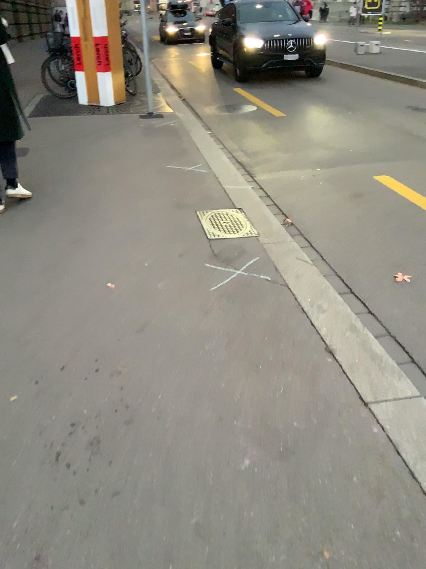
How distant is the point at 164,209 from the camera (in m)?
3.65

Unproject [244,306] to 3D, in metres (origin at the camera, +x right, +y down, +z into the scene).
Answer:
(0.17, 0.15, 2.45)

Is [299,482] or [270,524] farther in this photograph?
[299,482]

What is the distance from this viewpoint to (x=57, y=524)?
1.40 meters

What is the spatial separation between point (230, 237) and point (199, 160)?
1901 mm

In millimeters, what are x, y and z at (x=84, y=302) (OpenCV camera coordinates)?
(-669, 125, 2463)

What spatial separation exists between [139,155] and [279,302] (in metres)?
3.01

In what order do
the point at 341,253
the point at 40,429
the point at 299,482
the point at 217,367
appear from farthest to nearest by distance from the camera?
the point at 341,253
the point at 217,367
the point at 40,429
the point at 299,482

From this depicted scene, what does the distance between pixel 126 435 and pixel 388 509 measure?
2.95ft

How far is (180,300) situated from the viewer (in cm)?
249

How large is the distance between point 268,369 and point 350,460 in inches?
20.6

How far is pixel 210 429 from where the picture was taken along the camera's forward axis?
1724 millimetres

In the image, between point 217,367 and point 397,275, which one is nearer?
point 217,367

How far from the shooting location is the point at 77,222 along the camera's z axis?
3.40 m

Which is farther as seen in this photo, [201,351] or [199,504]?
[201,351]

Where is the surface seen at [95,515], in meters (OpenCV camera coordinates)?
(-0.35, 0.72, 1.42)

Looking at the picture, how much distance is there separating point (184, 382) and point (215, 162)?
3291mm

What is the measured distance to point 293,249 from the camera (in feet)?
10.2

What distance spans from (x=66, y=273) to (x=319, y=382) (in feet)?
5.18

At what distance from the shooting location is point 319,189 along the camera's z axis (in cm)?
428

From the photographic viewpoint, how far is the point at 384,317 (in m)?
2.49

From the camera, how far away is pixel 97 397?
1.86 metres

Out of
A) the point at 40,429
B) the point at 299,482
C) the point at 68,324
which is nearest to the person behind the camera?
the point at 299,482
